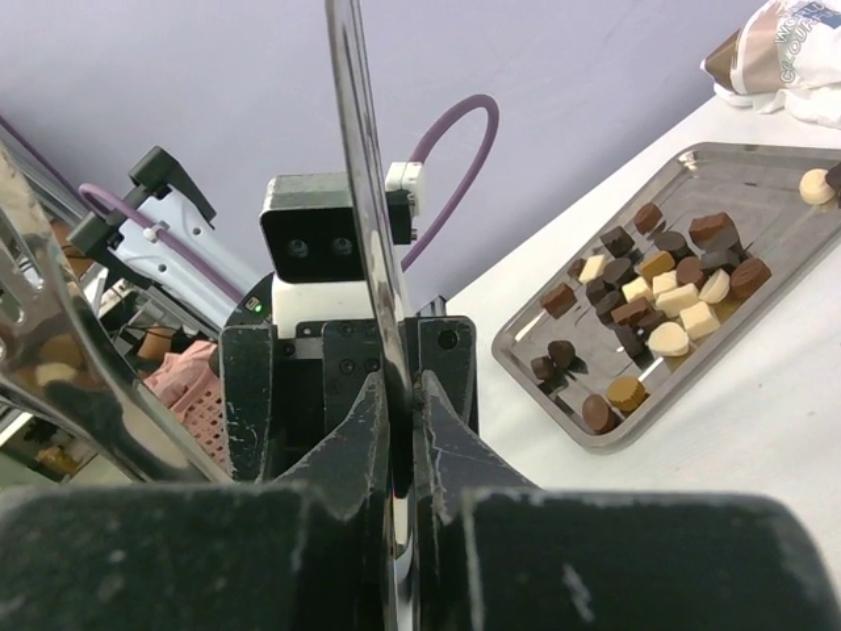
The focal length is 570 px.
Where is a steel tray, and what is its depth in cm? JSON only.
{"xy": [735, 178], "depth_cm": 58.8}
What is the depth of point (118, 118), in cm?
75.4
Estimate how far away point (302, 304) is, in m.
0.243
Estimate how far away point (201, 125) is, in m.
0.762
